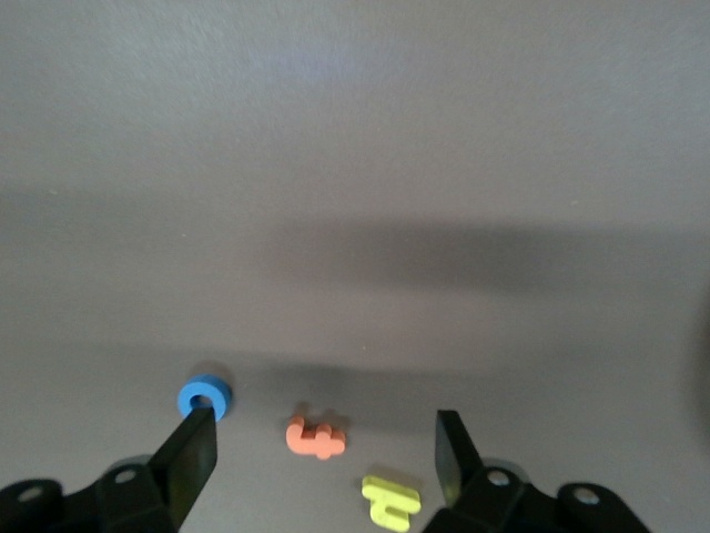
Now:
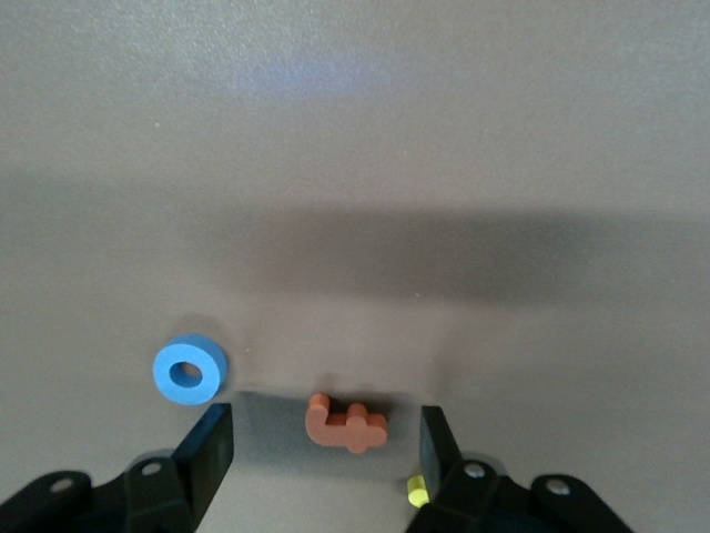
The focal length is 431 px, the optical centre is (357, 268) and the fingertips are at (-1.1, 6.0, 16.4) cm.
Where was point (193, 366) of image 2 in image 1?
[206, 398]
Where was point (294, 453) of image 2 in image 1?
[278, 459]
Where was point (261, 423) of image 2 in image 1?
[254, 437]
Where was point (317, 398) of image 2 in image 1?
[295, 419]
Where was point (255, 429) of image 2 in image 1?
[250, 441]
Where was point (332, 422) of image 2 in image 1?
[305, 436]
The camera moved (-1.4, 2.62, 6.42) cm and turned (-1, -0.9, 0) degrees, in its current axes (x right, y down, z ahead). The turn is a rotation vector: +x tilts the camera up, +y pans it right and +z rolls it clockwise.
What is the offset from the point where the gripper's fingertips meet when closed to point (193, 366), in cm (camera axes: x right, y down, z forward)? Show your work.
In image 1: (206, 398)
Lens distortion: small
With the camera's turn undone = (206, 398) rotated by (1, 0.9, 0) degrees = (214, 389)
Disparity in y = 389 − 366 = 23 px
Pixels from centre = 389 − 268 = 121 px
Depth = (focal length × move down − pixels from centre × move ahead) ÷ disparity = (431 × 2.62 − 121 × 6.42) ÷ 23 = (1129.22 − 776.82) ÷ 23 = 352.4 ÷ 23 = 15.3 cm
Right of the camera = (x − centre x) × depth ÷ focal length = (193 − 357) × 15.3 ÷ 431 = -5.8 cm
Down from the camera = (y − centre y) × depth ÷ focal length = (366 − 268) × 15.3 ÷ 431 = 3.5 cm
Offset = (right, down, depth) − fingertips = (-5.8, 3.5, 15.3) − (-1.1, 6.0, 16.4) = (-4.7, -2.5, -1.1) cm
If I closed now, would that point be between the fingertips? no
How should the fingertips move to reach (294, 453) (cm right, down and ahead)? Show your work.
In image 1: (278, 459)
Lens distortion: small
With the camera's turn undone = (278, 459) rotated by (1, 0.9, 0) degrees = (286, 450)
Disparity in x = 286 − 294 = -8 px, too small to triangulate
Depth ≈ 16.9 cm
Right of the camera = (x − centre x) × depth ÷ focal length = (294 − 357) × 16.9 ÷ 431 = -2.5 cm
Down from the camera = (y − centre y) × depth ÷ focal length = (453 − 268) × 16.9 ÷ 431 = 7.3 cm
Offset = (right, down, depth) − fingertips = (-2.5, 7.3, 16.9) − (-1.1, 6.0, 16.4) = (-1.4, 1.3, 0.5) cm
If I closed now, would that point be between the fingertips? maybe
